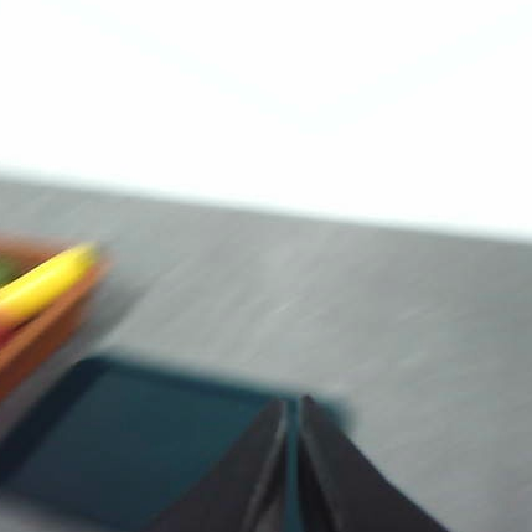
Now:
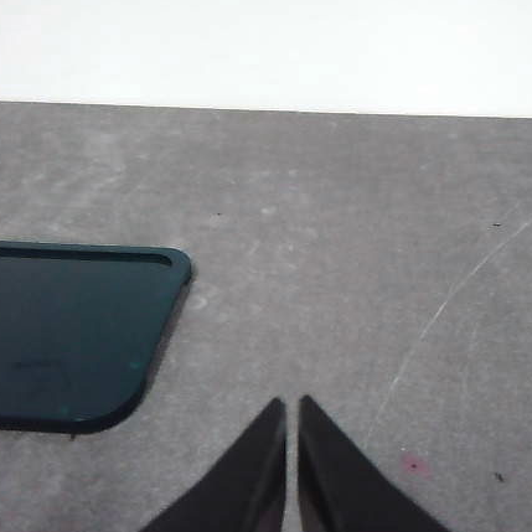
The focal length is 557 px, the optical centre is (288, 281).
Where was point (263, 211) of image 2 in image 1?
[409, 360]
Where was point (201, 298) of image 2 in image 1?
hidden
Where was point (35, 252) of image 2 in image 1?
[228, 388]
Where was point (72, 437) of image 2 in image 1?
out of view
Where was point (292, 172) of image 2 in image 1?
[438, 313]
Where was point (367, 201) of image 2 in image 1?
[507, 359]
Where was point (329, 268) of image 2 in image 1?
[466, 440]
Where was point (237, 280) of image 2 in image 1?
[385, 442]
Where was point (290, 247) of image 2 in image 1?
[433, 409]
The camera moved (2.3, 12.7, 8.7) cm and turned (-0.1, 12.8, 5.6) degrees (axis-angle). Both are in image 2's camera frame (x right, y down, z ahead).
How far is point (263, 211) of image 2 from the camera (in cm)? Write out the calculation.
Same point in image 1: (409, 360)
Lens distortion: small
With the camera's turn undone = (409, 360) rotated by (0.1, -12.8, -5.6) degrees = (290, 351)
Disparity in y = 351 - 211 = 140 px
Pixels from centre = 351 - 281 = 70 px
Depth = (focal length · move down - pixels from centre · move ahead) / disparity = (557 · 12.7 - 70 · 8.7) / 140 = (7073.9 - 609) / 140 = 6464.9 / 140 = 46.2 cm
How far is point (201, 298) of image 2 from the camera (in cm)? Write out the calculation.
Same point in image 1: hidden, so can't triangulate
Depth by eye ≈ 35.9 cm
